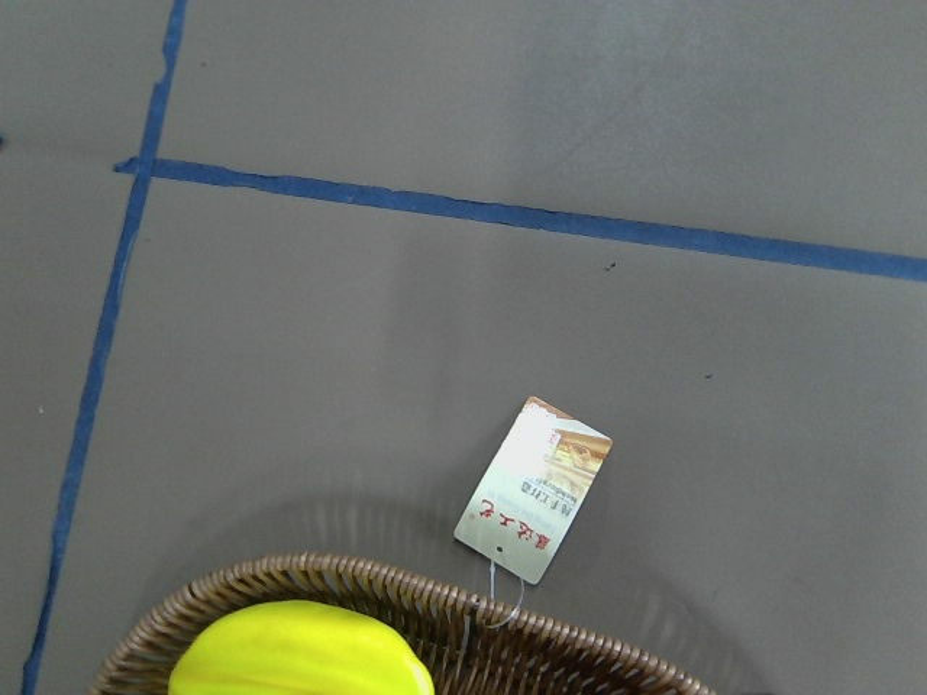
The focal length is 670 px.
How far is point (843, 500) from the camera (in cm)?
28.2
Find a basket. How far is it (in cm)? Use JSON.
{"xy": [532, 655], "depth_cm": 26.7}
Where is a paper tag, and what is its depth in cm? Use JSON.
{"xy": [529, 495], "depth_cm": 29.1}
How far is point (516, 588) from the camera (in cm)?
29.5
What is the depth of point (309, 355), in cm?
32.4
